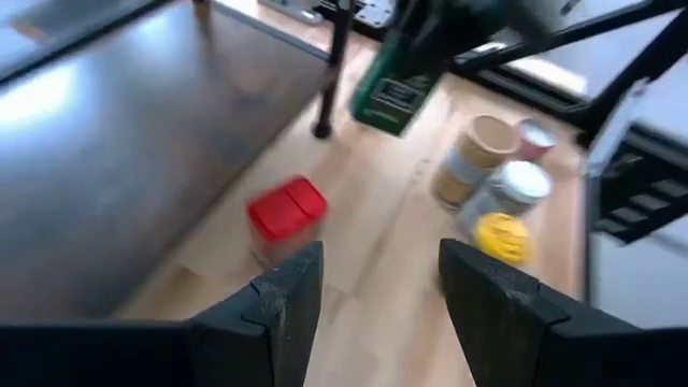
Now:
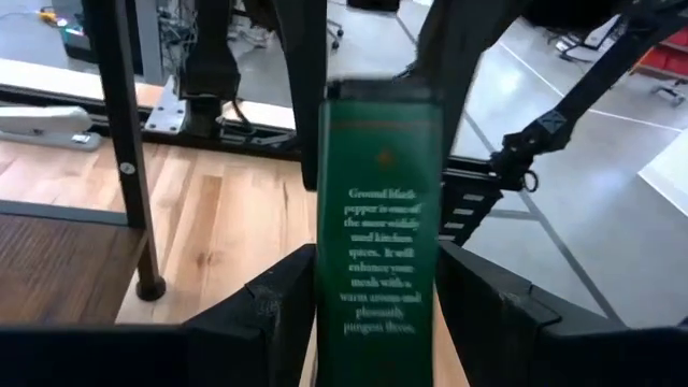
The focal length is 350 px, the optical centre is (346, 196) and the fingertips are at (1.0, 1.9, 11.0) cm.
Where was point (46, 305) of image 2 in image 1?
[267, 84]
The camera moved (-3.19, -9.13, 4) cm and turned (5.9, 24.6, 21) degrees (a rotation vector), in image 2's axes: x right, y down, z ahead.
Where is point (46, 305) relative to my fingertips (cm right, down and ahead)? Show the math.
Match in image 1: (267, 84)
Lens distortion: small
Corrected for the turn = (267, 84) rotated by (-5.9, -24.6, -21) degrees = (47, 175)
Shift in y = 175 - 305 = -130 px
Pixels from centre = 175 - 196 = -21 px
Depth = (focal length · move down - pixels from centre · move ahead) / shift = (350 · (-9.13) - (-21) · 4) / (-130) = (-3195.5 - (-84)) / (-130) = -3111.5 / (-130) = 23.9 cm
Right of the camera ≈ -20.8 cm
Down from the camera ≈ 7.6 cm
From the fingertips = (right, down, depth) - fingertips = (-20.8, 7.6, 23.9) - (1.0, 1.9, 11.0) = (-21.8, 5.7, 12.9) cm
Between the fingers? no
